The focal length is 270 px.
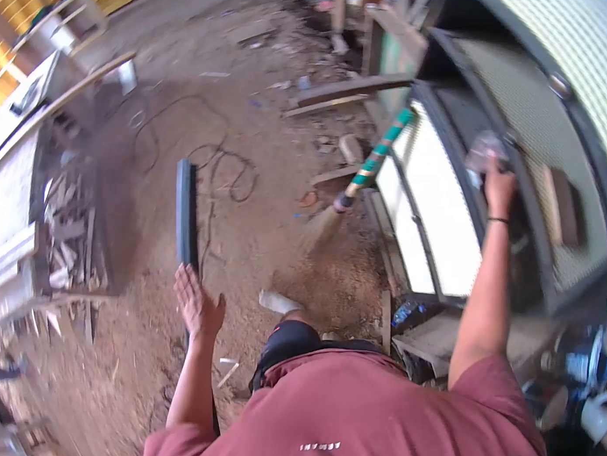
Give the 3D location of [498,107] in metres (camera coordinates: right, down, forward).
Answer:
(0.348, -0.216, 0.348)

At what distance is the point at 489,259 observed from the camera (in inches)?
15.76

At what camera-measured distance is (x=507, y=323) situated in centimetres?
34.1

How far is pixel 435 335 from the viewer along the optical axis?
0.984 metres

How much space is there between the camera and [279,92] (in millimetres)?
1700

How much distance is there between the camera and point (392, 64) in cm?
115.8

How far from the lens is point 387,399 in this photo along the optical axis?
10.20 inches

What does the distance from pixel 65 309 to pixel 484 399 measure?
2058mm

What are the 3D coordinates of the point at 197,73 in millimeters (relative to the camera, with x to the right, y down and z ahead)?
(-829, -1288, 1825)

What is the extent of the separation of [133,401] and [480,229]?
1958 millimetres

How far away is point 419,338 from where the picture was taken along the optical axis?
1.080 metres

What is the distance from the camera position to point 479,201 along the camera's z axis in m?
0.490

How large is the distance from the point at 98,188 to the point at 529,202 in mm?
2239

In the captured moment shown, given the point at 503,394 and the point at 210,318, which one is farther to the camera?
the point at 210,318

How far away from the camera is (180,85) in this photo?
5.971 ft

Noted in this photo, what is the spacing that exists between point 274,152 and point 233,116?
16.71 inches

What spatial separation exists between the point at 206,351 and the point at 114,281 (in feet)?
4.386

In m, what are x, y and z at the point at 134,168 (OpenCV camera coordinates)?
(-1.205, -0.450, 1.632)

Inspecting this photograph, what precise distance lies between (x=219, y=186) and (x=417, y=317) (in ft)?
4.616
